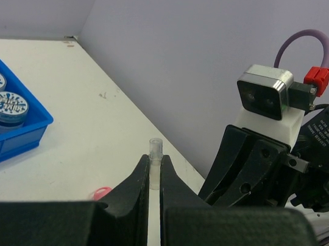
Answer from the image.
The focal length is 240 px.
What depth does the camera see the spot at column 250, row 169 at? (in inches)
Approximately 7.7 in.

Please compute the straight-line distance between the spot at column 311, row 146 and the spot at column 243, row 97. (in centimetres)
roughly 10.3 cm

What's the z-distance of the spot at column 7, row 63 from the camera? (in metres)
0.600 m.

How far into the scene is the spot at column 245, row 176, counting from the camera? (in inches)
7.7 in or so.

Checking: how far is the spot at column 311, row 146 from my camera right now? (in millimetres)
Estimated at 249 mm.

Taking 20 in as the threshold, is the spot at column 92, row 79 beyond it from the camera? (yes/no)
yes

